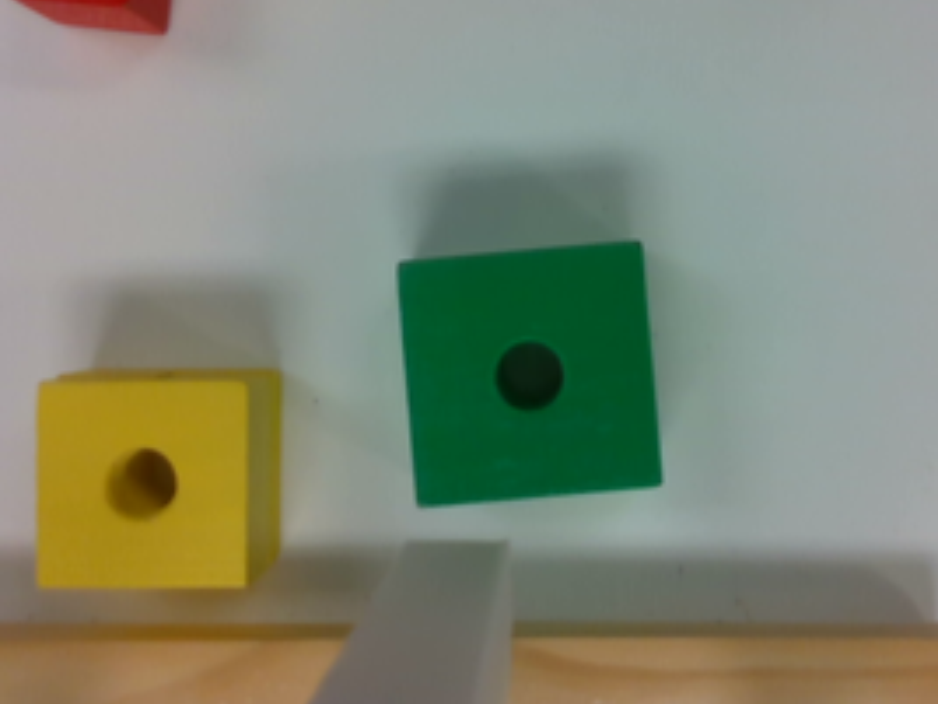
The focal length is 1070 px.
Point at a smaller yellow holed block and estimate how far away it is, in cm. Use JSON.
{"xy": [159, 460], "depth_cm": 26.2}
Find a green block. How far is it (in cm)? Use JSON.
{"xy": [526, 344], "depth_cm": 24.8}
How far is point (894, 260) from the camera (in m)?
0.274
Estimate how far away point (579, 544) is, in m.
0.273
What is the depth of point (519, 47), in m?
0.272
